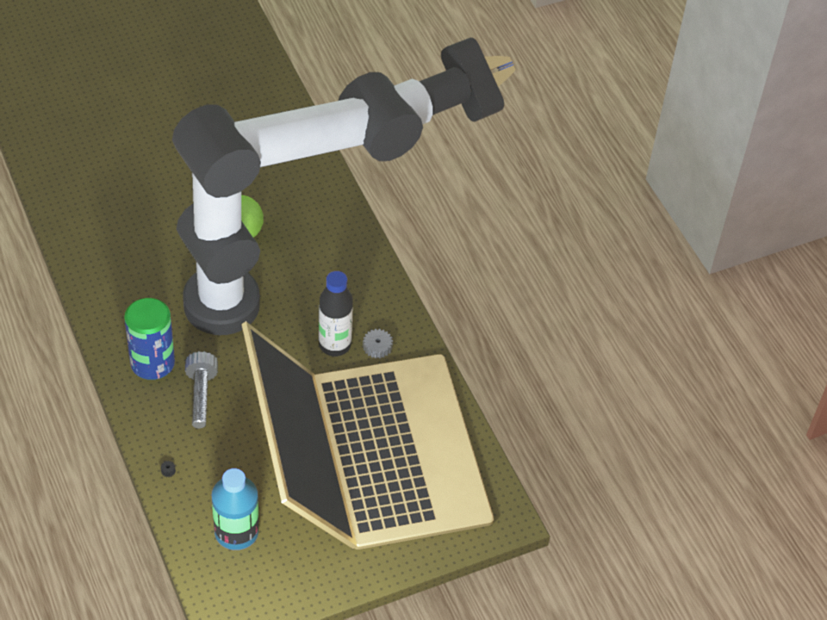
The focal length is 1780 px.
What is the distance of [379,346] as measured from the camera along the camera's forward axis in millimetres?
2694

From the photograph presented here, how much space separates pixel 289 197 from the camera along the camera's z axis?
9.473 feet

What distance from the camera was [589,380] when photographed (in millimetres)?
3854

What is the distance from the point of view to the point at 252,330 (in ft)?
8.289

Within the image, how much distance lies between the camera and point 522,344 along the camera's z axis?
3.903 m

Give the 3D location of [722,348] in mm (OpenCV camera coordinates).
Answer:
(682, 85, 3926)

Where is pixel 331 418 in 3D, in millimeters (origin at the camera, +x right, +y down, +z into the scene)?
(-121, 159, 2612)

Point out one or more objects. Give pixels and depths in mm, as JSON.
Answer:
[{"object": "bolt", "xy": [201, 374], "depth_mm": 2624}, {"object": "gear", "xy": [168, 468], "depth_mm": 2544}]

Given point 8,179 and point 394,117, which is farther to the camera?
point 8,179

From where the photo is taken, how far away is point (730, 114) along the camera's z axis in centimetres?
373.6

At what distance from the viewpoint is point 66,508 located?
359.2cm

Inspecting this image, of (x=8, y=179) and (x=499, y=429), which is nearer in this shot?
(x=499, y=429)

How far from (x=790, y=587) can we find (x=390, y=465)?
1.315m

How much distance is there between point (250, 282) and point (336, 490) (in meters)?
0.396

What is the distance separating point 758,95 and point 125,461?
5.433 feet

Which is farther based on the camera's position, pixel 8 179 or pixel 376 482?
pixel 8 179

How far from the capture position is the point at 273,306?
274.9 centimetres

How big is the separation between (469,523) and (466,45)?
70.5cm
